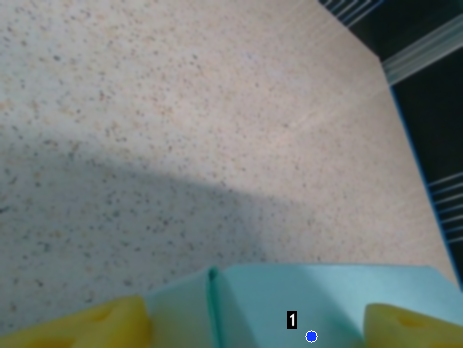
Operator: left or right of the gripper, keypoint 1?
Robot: right
